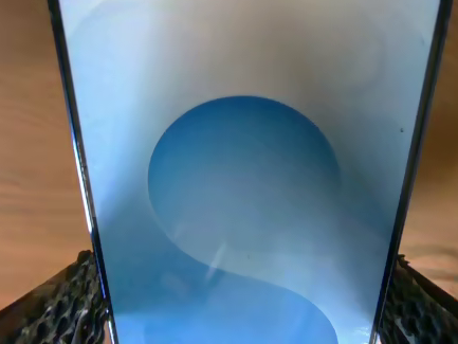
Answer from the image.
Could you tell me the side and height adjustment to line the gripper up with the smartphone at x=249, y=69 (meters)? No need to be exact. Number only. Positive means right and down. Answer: 0.00, -0.06
